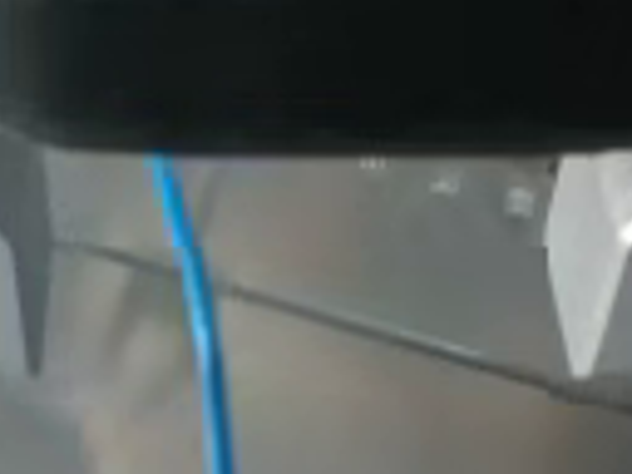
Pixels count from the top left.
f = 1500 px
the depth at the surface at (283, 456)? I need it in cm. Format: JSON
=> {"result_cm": 31.5}
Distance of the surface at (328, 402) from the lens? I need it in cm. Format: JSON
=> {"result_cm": 32.6}
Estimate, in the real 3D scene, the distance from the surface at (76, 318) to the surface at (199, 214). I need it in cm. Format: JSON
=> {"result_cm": 4.3}
